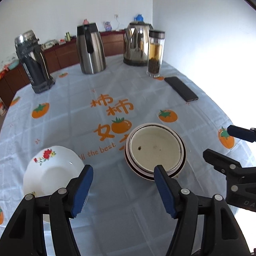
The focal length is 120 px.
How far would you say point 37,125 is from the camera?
0.35 m

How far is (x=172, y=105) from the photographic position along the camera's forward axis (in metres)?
0.40

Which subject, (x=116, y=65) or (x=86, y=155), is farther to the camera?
(x=116, y=65)

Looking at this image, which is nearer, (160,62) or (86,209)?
(86,209)

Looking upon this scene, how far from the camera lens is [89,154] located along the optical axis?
0.950ft

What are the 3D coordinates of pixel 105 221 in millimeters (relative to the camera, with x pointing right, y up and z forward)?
(-45, -192, 195)

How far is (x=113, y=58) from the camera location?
66.5cm

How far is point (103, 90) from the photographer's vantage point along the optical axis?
44.8 centimetres

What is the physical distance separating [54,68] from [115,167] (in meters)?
2.29

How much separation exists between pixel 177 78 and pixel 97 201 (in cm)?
56.2

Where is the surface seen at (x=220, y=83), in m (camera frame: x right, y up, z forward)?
(1.145, 0.571, 1.120)

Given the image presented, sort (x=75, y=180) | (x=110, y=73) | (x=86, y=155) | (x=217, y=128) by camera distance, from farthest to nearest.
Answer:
(x=110, y=73), (x=217, y=128), (x=86, y=155), (x=75, y=180)

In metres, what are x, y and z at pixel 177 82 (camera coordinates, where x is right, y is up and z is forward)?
(0.216, 0.198, 0.475)

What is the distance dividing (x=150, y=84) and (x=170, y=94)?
0.09 metres

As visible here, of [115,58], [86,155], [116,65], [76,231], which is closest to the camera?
[76,231]

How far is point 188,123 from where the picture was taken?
34.8 cm

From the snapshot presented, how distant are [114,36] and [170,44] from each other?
1.02m

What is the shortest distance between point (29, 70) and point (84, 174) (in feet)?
1.89

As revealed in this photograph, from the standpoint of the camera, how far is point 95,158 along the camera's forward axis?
0.28 m

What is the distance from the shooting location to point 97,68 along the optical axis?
1.754ft

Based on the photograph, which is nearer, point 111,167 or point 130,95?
point 111,167

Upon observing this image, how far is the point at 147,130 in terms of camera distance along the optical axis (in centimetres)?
26.0

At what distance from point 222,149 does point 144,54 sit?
55.1cm
